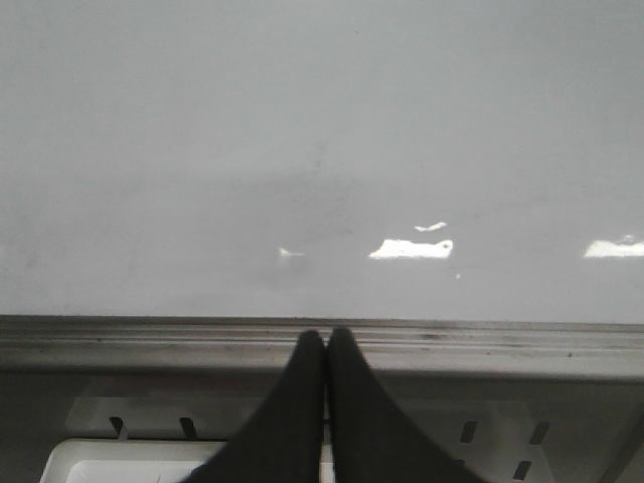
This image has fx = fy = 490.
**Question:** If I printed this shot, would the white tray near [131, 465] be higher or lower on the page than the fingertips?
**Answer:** The white tray near [131, 465] is lower in the shot.

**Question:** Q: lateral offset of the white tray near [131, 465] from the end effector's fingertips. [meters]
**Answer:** Roughly 0.114 m left.

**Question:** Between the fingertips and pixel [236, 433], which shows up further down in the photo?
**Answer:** Pixel [236, 433] is further down in the photo.

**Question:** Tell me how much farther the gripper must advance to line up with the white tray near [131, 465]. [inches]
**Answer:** Approximately 5.1 in.

